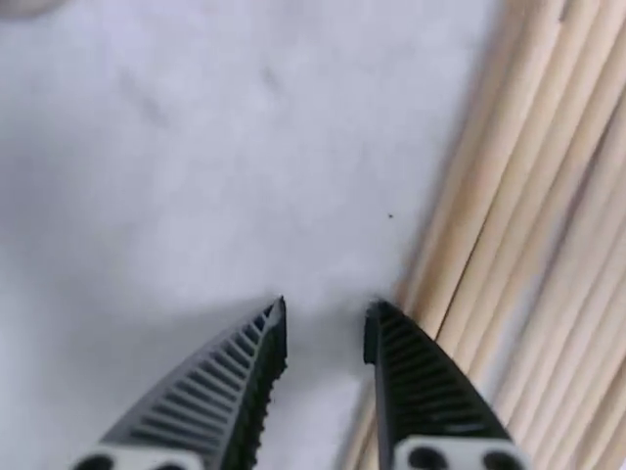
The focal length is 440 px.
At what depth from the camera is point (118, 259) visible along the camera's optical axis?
0.428ft

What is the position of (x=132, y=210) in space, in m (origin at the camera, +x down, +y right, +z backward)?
(-0.007, -0.051, -0.124)

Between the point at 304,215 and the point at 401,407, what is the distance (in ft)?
0.19

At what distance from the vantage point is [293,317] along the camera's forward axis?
0.450 feet

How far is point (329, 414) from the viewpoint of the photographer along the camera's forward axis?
15.2 centimetres

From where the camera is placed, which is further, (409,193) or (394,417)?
(409,193)

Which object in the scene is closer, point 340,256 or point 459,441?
point 459,441

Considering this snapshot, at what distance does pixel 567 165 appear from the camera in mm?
115

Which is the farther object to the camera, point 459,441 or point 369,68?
point 369,68

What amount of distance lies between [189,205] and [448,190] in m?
0.07

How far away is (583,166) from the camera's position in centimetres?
11.5

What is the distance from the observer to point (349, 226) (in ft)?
0.41

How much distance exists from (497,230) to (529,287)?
22 mm

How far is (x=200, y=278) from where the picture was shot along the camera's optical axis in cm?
13.2

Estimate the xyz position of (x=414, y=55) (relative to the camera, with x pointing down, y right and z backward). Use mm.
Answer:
(-43, 25, -107)

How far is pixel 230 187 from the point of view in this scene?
12.1cm

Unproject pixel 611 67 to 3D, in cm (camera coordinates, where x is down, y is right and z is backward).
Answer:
(-4.0, 7.1, -10.4)

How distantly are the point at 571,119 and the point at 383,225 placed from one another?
0.05 meters

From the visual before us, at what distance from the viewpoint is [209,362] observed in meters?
0.10

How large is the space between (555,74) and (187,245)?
10.5 cm

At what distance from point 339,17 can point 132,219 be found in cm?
7.7
